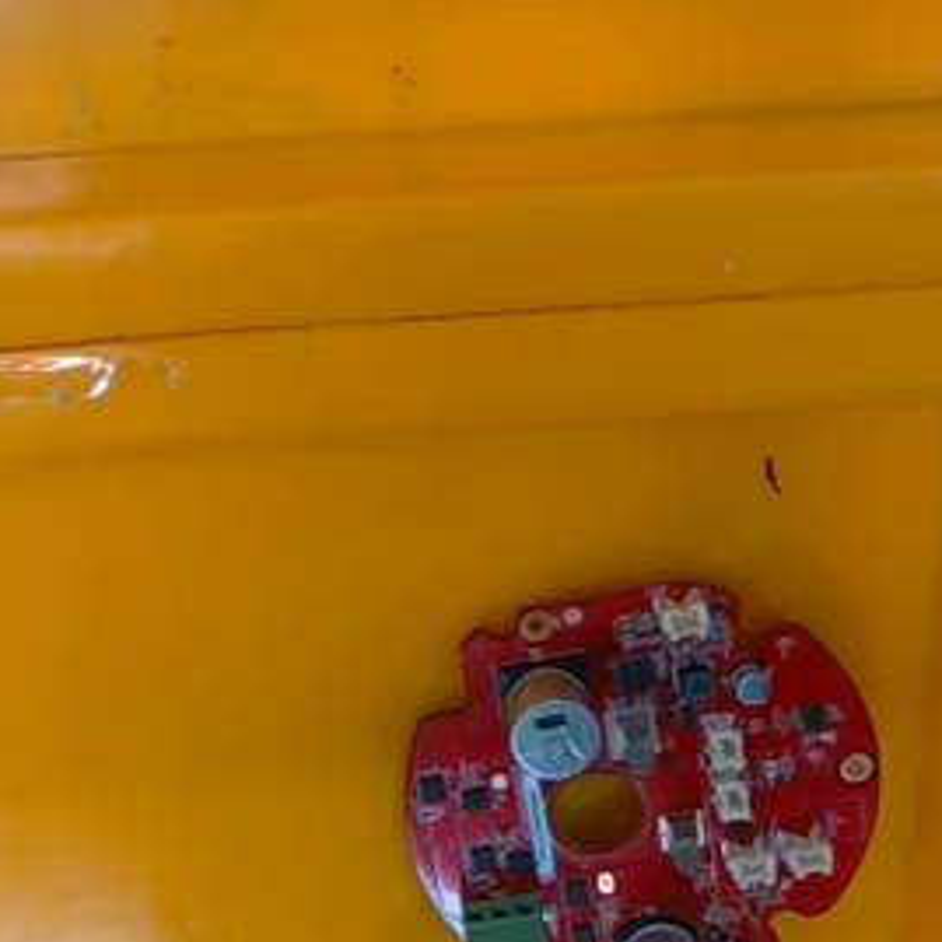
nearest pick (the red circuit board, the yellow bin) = yellow bin
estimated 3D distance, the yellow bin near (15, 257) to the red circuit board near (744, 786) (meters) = 0.17
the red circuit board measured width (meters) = 0.09
